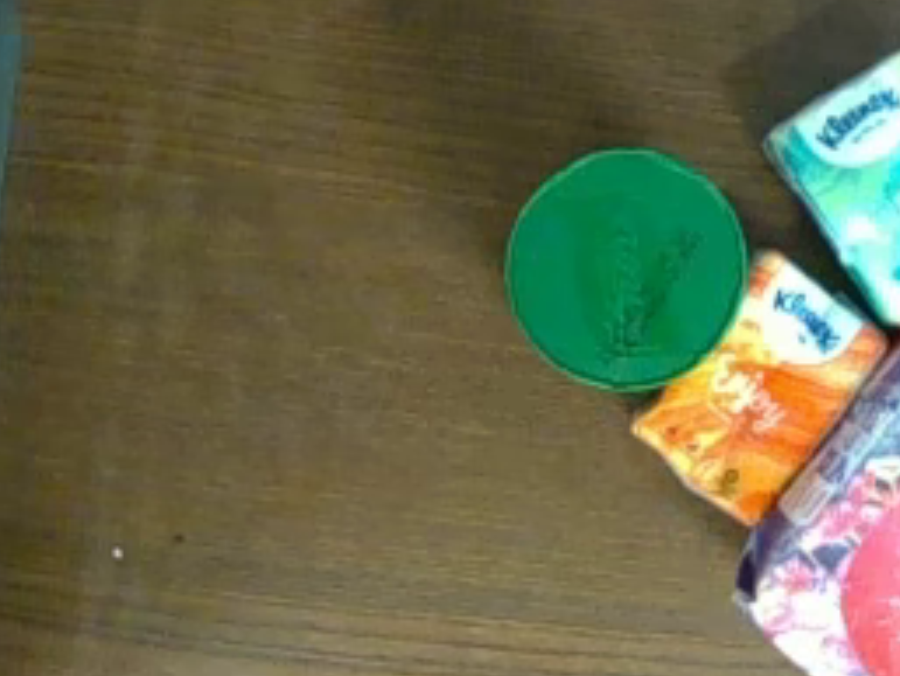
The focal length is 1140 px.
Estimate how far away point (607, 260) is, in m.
0.310
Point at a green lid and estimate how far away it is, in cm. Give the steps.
Pixel: (628, 253)
Endpoints: (544, 187), (710, 353)
Apparent size = √((710 - 544)² + (353 - 187)²) = 235 px
Physical size ≈ 6.4 cm
Depth = focal length × physical size / apparent size = 1140 × 6.4 / 235 = 31.0 cm
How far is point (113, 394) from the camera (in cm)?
39.8
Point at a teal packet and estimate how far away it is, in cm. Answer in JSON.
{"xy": [870, 155], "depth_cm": 36.1}
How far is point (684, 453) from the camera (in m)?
0.364
